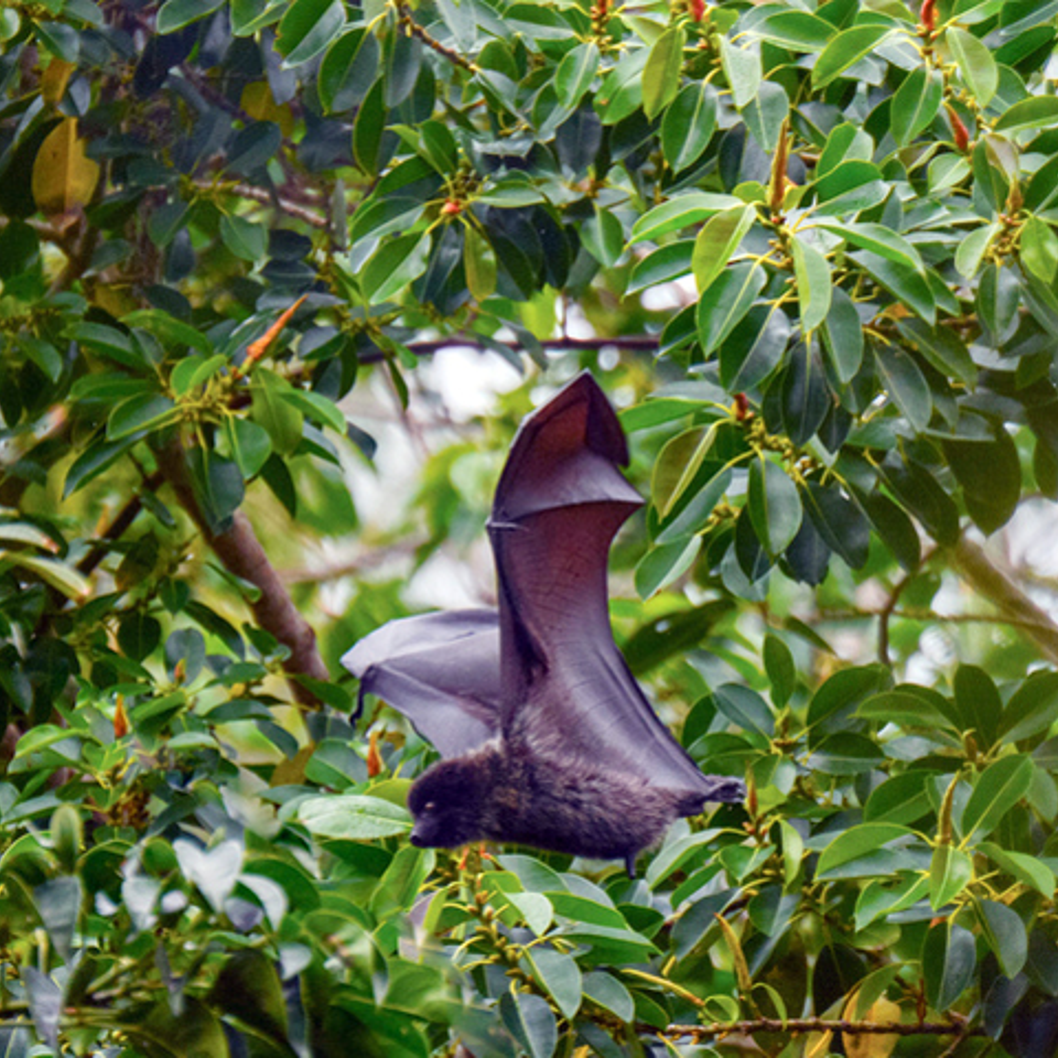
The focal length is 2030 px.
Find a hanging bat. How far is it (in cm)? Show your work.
Pixel: (541, 666)
Endpoints: (536, 847), (554, 397)
Size in pixels = sqrt((554 - 536)^2 + (847 - 397)^2) = 450 px
True size ≈ 38.0 cm
Distance = focal length * true size / size in pixels = 2030 * 38.0 / 450 = 171.4 cm
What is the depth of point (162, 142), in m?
2.196
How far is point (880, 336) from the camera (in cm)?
176.3
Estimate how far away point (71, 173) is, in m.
2.209
